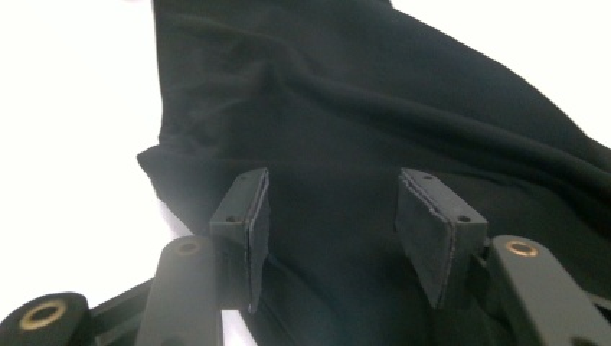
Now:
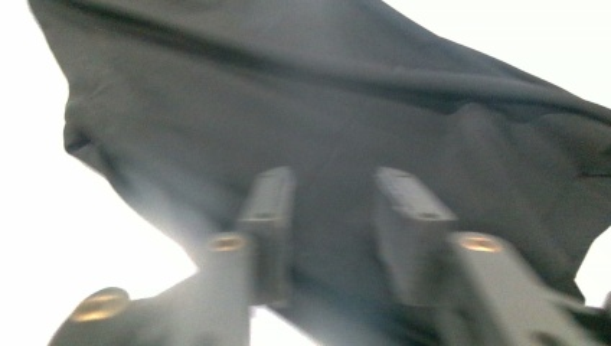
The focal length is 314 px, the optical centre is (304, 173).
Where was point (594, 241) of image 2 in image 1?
out of view
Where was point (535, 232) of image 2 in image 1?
out of view
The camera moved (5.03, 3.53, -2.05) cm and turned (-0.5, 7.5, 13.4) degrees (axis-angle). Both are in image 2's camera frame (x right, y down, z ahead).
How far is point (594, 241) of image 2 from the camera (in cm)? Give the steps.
Match in image 1: out of view, so can't triangulate
Estimated depth ≈ 12.7 cm
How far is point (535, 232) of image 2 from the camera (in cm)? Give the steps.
Match in image 1: out of view, so can't triangulate
Estimated depth ≈ 13.1 cm
